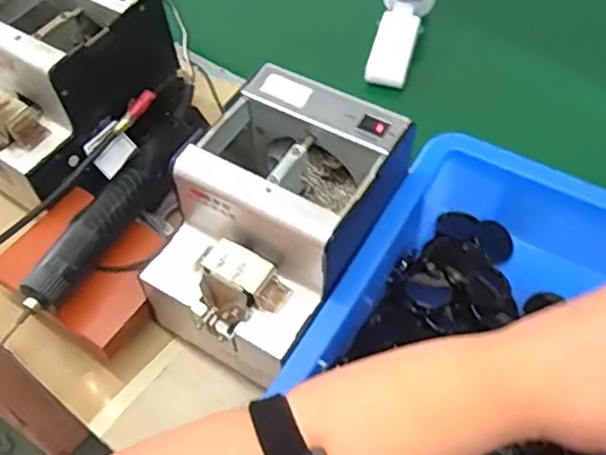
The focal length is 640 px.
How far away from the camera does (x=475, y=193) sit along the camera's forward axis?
537 millimetres

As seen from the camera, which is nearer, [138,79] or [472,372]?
[472,372]

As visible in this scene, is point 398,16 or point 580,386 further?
point 398,16

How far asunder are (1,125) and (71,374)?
0.212 m

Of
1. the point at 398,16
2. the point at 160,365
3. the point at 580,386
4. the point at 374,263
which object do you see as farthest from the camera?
the point at 398,16

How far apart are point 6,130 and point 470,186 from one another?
385mm

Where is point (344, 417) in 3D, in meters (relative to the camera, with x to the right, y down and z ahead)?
(0.021, 0.093, 0.320)

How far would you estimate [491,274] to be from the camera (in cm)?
50.7

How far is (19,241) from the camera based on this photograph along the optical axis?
1.779ft

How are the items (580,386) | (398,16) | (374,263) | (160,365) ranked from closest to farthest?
(580,386) < (374,263) < (160,365) < (398,16)

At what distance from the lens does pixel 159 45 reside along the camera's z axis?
55.7 centimetres

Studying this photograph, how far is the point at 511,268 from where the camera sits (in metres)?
0.544

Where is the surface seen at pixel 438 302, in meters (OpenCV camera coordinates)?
(0.103, 0.057, 0.497)

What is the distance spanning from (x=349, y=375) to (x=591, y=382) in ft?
0.383

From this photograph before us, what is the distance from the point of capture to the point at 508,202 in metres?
0.531

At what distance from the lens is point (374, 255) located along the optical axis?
1.517ft

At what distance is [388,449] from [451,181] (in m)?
0.282

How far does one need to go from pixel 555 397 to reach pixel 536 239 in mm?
248

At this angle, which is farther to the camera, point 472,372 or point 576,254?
point 576,254

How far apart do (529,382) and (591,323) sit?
0.046 meters

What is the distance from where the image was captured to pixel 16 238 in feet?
1.776

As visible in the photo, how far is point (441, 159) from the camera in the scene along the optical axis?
20.23 inches

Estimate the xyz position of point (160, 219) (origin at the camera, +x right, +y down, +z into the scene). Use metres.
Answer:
(-0.129, -0.007, 0.581)
